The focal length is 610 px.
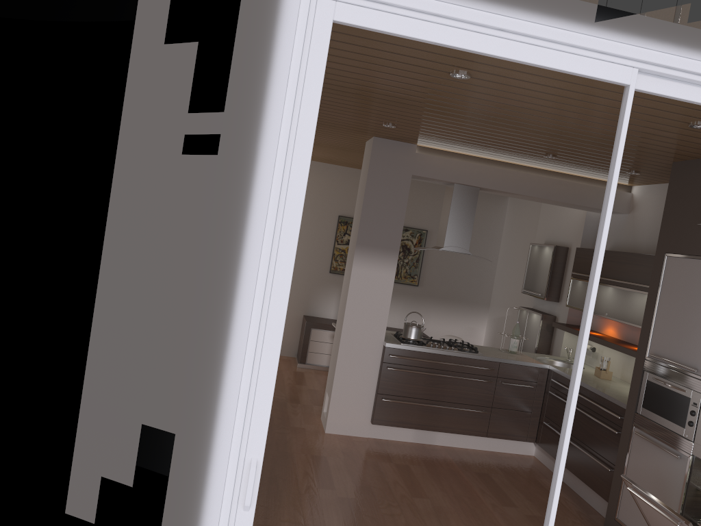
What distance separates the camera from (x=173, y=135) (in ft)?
5.98

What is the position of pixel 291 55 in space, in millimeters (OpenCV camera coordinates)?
(-179, -637, 1860)

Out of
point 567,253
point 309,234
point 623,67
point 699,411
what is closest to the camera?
point 623,67

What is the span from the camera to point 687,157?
4.12 meters

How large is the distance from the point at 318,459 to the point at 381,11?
3.80 metres

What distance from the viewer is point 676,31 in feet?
6.67

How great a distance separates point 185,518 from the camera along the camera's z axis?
191 cm

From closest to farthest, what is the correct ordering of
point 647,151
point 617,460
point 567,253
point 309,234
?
1. point 647,151
2. point 617,460
3. point 567,253
4. point 309,234

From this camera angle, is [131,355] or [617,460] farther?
[617,460]

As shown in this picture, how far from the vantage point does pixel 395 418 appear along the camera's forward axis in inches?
217

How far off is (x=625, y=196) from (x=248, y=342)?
194 inches

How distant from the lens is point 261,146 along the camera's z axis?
1.86 meters

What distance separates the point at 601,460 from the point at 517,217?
4.19m

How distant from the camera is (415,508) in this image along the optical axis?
425cm

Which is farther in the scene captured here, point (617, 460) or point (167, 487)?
point (617, 460)

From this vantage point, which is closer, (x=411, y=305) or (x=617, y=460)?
(x=617, y=460)

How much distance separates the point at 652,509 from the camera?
11.5ft

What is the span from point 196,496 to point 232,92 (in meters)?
1.26

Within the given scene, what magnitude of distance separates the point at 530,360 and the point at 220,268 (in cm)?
454

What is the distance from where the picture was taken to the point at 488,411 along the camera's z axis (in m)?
5.64

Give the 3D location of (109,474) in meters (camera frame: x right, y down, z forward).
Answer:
(-0.74, 0.65, 1.87)

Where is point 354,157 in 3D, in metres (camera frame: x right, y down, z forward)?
(0.04, -1.24, 7.15)

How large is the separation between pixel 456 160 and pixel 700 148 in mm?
2112
